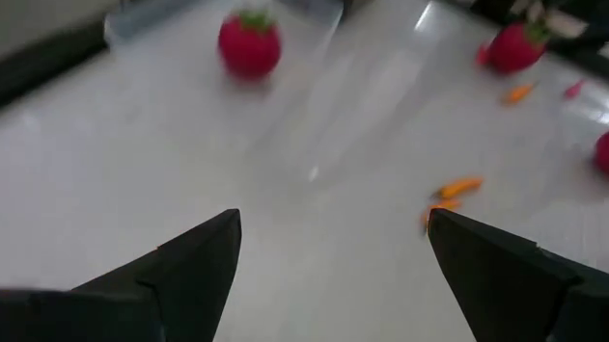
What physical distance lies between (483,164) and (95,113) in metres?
0.41

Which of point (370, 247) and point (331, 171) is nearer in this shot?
point (370, 247)

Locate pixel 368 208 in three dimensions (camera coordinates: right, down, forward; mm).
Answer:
(60, 36, 296)

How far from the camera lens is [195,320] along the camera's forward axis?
0.245ft

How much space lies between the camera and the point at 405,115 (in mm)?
376

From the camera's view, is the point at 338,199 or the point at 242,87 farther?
the point at 242,87

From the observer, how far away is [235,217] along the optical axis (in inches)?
3.99

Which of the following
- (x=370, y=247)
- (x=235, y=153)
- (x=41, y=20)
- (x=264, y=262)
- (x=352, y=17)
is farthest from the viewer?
(x=352, y=17)

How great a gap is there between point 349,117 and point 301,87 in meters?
0.07

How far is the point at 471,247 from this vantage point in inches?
3.26

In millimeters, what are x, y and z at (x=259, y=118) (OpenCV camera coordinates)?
(-47, -54, 328)

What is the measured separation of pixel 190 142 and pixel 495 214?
317 millimetres

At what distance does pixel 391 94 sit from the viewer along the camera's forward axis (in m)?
0.39

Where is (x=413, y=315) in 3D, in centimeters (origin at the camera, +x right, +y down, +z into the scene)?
(8.9, 11.8, 25.1)

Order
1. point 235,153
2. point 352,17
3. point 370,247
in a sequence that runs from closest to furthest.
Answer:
point 370,247 < point 235,153 < point 352,17

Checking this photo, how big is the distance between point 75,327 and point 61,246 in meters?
0.24

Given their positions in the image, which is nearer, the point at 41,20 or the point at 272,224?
the point at 272,224

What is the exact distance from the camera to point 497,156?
1.213ft

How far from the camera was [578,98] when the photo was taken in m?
0.48

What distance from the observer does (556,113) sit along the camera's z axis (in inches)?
17.47

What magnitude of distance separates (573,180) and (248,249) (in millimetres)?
395

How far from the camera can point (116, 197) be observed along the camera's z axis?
0.832 feet

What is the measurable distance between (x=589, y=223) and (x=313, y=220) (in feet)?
1.03
